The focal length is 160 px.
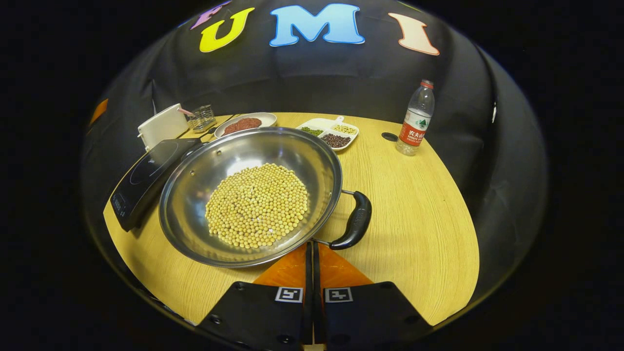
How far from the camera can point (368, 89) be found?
18.65 inches

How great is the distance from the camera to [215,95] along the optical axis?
571mm

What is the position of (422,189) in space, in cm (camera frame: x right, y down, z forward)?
(21.8, 2.4, 25.8)

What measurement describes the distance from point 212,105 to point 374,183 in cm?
85.4

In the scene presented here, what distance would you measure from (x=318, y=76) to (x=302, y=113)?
18.6 cm

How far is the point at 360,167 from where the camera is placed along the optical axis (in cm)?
31.4

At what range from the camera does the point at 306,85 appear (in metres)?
0.508

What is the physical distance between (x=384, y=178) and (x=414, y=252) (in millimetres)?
171

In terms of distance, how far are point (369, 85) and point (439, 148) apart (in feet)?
1.465

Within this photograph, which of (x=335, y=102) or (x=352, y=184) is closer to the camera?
(x=352, y=184)

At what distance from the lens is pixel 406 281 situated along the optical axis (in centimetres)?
13.3

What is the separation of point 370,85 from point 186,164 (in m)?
0.622

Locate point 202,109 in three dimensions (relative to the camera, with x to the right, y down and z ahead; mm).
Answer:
(-458, -325, 466)

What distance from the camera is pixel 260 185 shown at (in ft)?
0.803

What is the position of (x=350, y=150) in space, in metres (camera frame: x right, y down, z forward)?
(0.090, -0.078, 0.365)

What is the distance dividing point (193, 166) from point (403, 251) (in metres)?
0.369

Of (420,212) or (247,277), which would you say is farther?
(420,212)

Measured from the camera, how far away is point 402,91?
1.426 ft

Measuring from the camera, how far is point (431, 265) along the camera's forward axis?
14.1 cm

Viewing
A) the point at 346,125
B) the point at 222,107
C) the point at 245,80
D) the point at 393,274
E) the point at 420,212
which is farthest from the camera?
the point at 222,107

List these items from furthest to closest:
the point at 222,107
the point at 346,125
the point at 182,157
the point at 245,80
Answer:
the point at 222,107
the point at 245,80
the point at 346,125
the point at 182,157

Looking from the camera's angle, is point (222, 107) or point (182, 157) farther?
point (222, 107)

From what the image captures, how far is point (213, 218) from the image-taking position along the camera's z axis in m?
0.196
